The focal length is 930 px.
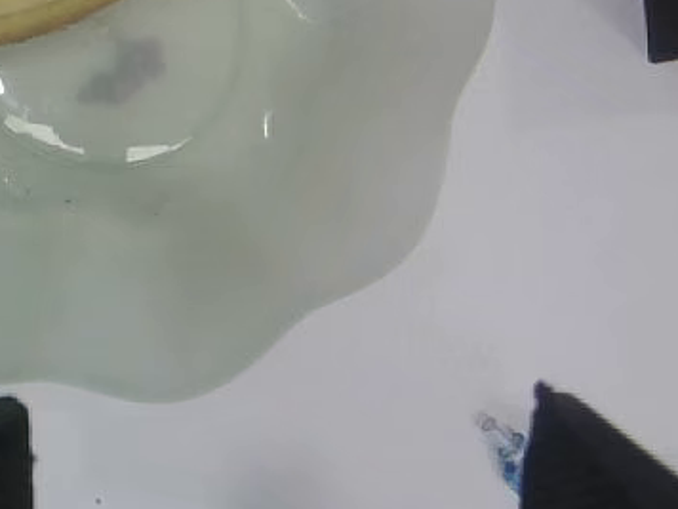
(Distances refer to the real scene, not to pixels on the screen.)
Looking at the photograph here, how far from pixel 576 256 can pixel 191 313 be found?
0.142 metres

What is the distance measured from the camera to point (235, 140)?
305 millimetres

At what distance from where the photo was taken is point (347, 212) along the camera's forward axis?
0.289 metres

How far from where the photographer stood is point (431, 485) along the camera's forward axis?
13.18 inches

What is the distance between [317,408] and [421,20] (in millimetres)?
134

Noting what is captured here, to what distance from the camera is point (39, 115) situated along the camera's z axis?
0.290 meters

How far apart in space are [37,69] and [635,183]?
0.691 ft

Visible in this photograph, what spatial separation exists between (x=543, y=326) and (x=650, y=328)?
40 millimetres

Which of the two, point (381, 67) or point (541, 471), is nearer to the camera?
point (541, 471)

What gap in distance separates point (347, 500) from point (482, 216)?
0.356 feet

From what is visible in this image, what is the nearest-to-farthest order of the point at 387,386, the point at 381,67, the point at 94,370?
the point at 94,370
the point at 381,67
the point at 387,386

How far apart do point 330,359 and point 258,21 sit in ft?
0.381

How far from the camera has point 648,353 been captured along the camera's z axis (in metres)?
0.351

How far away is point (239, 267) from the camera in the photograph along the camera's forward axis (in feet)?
0.952

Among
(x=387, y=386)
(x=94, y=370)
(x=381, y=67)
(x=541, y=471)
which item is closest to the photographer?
(x=541, y=471)

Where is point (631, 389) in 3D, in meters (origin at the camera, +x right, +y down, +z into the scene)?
(0.104, 0.048, 0.350)

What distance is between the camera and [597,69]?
1.107ft

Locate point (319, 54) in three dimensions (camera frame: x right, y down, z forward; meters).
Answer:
(-0.006, -0.065, 0.302)

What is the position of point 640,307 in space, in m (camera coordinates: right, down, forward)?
(0.108, 0.019, 0.349)

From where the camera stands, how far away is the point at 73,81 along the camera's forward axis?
0.957 ft

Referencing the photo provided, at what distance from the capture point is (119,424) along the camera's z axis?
30.7 cm

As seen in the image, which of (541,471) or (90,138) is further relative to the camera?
(90,138)

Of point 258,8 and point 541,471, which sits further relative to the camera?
point 258,8
